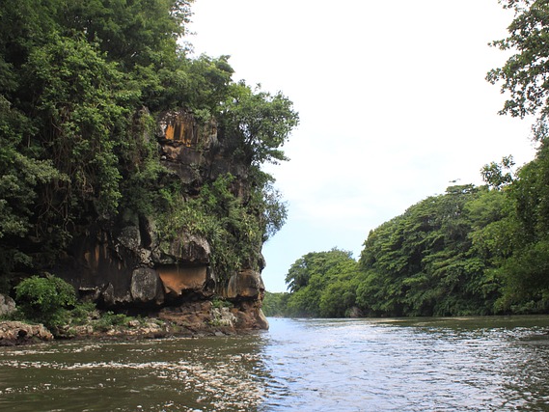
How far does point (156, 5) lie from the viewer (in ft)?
99.8

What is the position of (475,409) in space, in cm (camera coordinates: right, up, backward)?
(261, -265, -614)

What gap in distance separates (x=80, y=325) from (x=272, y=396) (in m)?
17.0

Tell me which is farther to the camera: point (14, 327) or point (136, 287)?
point (136, 287)

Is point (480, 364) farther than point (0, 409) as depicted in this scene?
Yes

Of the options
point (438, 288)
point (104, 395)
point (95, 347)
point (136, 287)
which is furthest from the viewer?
point (438, 288)

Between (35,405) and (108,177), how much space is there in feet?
54.2

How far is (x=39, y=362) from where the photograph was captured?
37.5 ft

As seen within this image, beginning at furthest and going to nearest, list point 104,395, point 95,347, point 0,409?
point 95,347 > point 104,395 > point 0,409

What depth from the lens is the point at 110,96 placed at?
2264 centimetres

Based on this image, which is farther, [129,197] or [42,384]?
[129,197]

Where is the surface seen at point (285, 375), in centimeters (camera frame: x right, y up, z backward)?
(21, -338, -945)

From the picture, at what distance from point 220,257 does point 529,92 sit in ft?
62.8

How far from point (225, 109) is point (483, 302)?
33.6 m

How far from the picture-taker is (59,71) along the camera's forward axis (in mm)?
20999

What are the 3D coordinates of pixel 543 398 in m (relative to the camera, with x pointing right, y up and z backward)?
(3.83, -2.73, -6.68)

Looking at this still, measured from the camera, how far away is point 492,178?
17022 mm

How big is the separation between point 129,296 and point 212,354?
12.5m

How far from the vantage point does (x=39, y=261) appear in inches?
890

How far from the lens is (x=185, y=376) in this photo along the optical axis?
9.14 metres

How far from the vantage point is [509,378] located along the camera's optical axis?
27.7ft

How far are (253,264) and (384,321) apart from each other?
16353 millimetres

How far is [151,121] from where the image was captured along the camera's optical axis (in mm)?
26496
